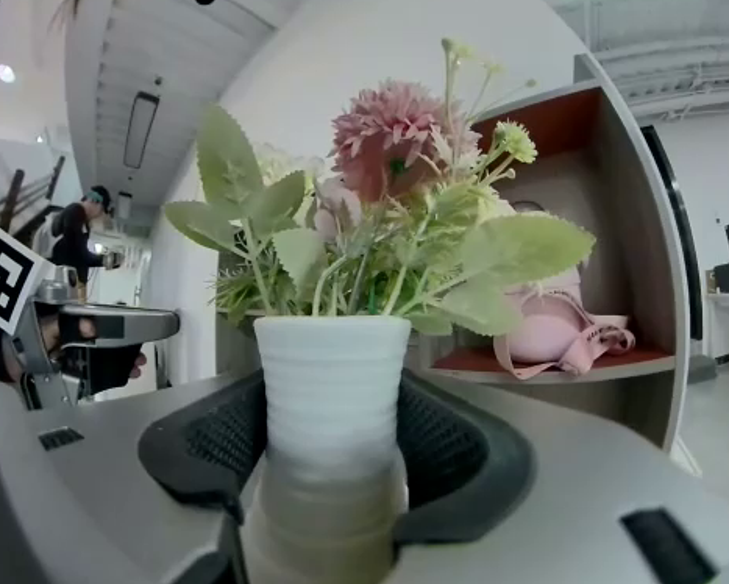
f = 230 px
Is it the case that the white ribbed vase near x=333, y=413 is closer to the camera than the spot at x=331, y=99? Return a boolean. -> True
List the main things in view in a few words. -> Potted flowers, gripper, shelf, pink bag, person
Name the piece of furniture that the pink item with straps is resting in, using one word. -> Shelf
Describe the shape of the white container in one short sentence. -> It is a round, ribbed container that is wider at the rim and narrows downward.
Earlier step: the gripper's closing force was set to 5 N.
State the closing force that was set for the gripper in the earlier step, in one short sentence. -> The closing force was set to 5 N.
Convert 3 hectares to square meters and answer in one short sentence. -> 3 hectares is 30,000 square meters.
